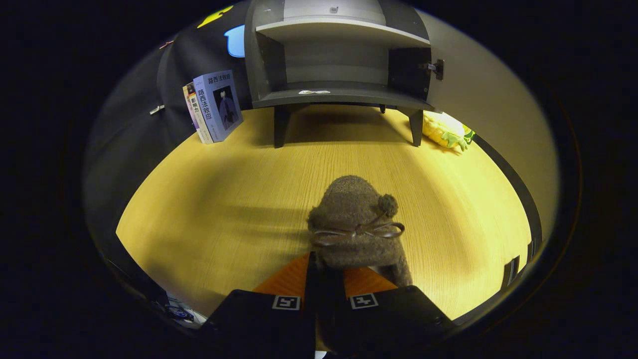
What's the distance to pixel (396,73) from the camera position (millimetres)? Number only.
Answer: 332
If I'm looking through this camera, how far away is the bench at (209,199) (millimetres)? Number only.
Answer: 225
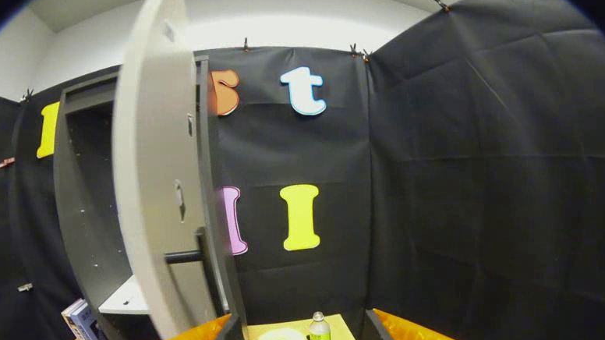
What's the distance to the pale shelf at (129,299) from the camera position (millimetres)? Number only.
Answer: 444
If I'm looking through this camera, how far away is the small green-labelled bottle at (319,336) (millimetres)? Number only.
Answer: 558
